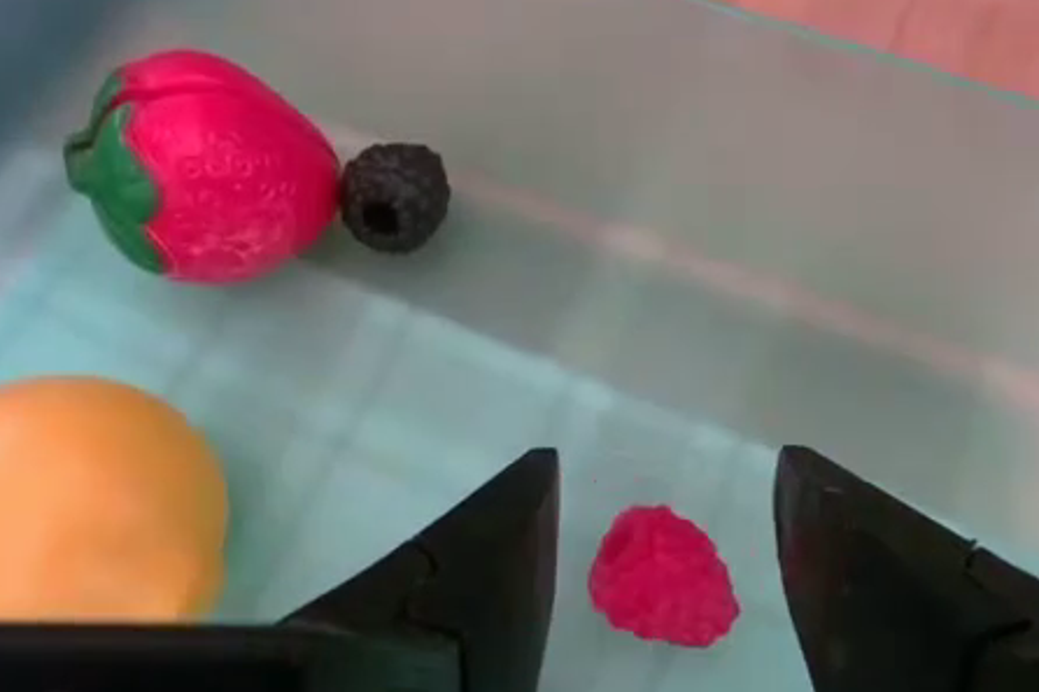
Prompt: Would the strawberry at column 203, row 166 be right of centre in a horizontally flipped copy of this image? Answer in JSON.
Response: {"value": "yes"}

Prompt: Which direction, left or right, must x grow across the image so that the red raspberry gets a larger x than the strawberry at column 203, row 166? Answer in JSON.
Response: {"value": "right"}

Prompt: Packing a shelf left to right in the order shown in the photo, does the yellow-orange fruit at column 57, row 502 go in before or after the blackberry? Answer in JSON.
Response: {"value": "before"}

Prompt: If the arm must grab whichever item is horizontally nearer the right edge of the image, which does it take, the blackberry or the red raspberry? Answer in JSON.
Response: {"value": "the red raspberry"}

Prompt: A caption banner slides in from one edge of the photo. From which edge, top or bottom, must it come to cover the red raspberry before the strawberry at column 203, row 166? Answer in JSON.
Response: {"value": "bottom"}

